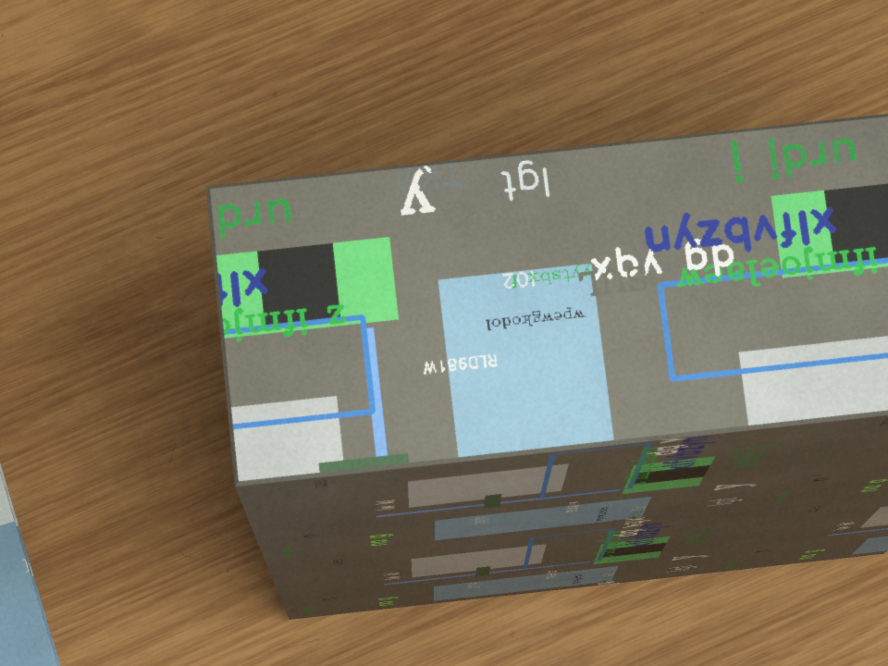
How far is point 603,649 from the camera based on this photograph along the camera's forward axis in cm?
74.7

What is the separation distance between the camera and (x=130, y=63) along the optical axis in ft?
2.559

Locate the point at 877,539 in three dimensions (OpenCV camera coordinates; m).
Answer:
(0.108, 0.052, 0.722)

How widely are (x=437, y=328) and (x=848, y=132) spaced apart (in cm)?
8.8

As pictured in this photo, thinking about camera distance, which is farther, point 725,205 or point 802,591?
point 802,591

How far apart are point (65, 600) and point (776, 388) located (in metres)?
0.268

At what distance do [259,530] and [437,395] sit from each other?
7.0cm

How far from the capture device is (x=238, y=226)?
1.800 feet

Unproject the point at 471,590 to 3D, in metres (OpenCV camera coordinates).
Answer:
(0.007, 0.065, 0.730)

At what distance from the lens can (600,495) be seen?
0.599 meters

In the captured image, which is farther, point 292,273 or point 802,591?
point 802,591

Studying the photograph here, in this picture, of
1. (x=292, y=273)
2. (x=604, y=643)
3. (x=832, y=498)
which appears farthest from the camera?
(x=604, y=643)

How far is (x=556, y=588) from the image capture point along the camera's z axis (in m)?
0.746

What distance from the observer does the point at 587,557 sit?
2.273ft

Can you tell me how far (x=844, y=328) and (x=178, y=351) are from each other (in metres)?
0.262

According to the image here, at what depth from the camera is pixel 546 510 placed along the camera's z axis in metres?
0.611

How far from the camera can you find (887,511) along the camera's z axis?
0.674m

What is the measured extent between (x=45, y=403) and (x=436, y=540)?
6.41 inches

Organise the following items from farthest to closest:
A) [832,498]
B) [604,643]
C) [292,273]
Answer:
[604,643], [832,498], [292,273]

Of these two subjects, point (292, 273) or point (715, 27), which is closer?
point (292, 273)

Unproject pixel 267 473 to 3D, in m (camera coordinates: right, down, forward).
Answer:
(-0.033, 0.026, 0.538)

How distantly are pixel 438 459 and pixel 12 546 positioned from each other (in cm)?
23.3

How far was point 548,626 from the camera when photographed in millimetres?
748
